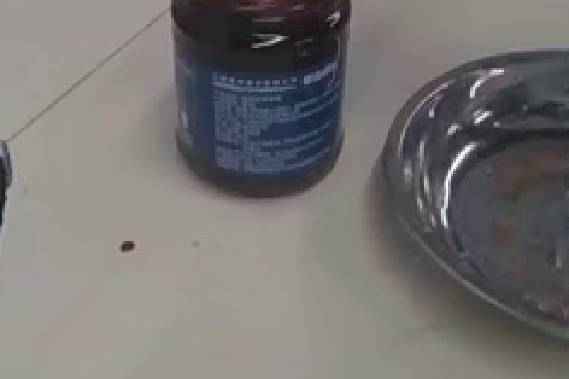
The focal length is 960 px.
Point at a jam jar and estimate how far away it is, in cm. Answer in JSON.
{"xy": [261, 54], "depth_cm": 28.4}
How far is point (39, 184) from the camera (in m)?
0.326
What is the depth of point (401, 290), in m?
0.285
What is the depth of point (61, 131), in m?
0.350
